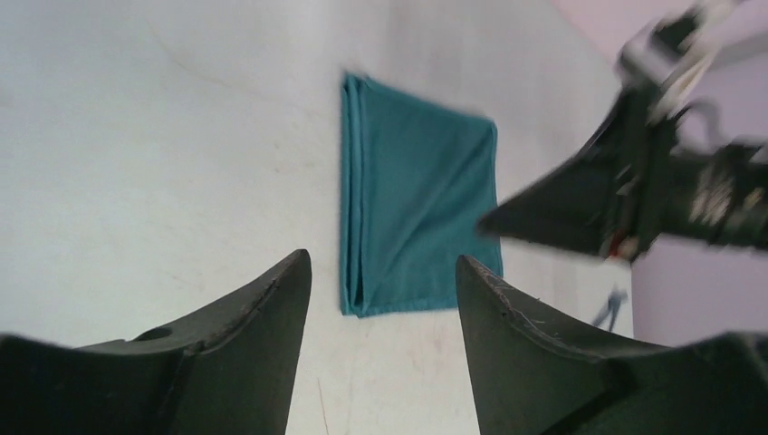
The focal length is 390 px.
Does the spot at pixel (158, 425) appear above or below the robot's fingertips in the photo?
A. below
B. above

A.

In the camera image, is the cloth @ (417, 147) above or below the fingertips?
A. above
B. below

A.

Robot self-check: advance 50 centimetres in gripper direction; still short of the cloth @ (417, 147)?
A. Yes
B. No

B.

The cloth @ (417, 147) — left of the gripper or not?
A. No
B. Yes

A.

